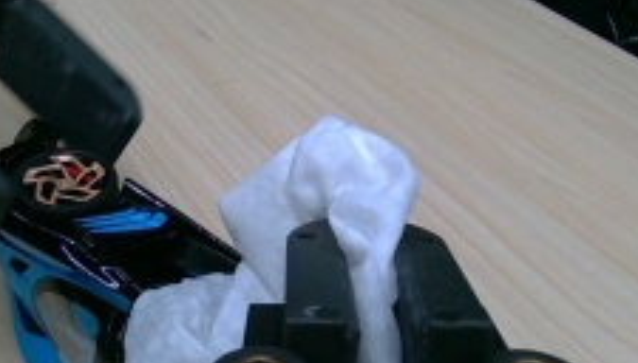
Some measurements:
Q: is the spot at pixel (x=63, y=236) more distant from the lens than the spot at pixel (x=151, y=355)
Answer yes or no.
A: Yes
Q: distance from the spot at pixel (x=534, y=273) to the spot at pixel (x=63, y=236)? No need to be exact. Say it as you would aloud.
A: Seventeen centimetres
Q: Could you estimate how much farther the spot at pixel (x=177, y=109) is from the camera than the spot at pixel (x=404, y=338)? No need to be exact. Say it as you would aloud.
A: Nineteen centimetres
Q: Tell me which of the spot at pixel (x=202, y=114) and the spot at pixel (x=534, y=273) sits nearer to the lens.
A: The spot at pixel (x=534, y=273)
